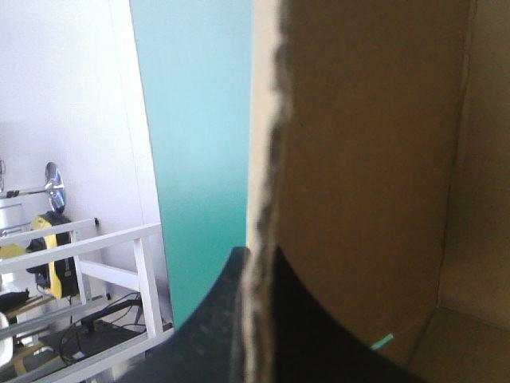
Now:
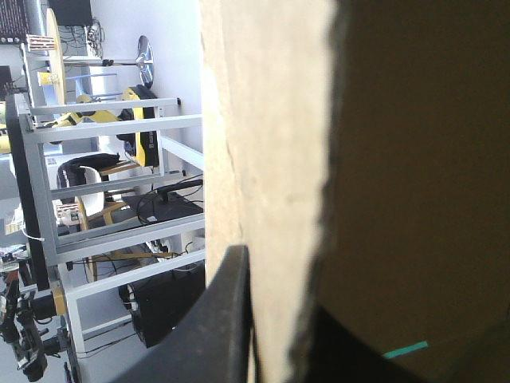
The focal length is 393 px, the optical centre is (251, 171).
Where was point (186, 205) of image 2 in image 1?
[115, 332]
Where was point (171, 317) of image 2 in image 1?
out of view
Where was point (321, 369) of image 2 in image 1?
on the gripper
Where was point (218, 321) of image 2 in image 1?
on the gripper
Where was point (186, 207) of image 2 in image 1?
[116, 334]
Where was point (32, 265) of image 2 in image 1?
out of view
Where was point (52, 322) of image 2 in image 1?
out of view
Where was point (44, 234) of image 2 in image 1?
out of view
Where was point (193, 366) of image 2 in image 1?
on the gripper
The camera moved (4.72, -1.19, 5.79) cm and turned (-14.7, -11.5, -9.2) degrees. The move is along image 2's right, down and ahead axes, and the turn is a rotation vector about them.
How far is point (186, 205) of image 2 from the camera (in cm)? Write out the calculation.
Same point in image 1: (115, 332)
Lens distortion: small
Without the rotation = (115, 332) rotated by (14.7, 11.5, 9.2) degrees = (191, 204)
Disparity in x = 191 − 186 = 5 px, too small to triangulate
Depth by eye ≈ 322.8 cm
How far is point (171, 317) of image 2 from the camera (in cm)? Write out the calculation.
Same point in image 1: out of view, so can't triangulate
Depth by eye ≈ 276.7 cm
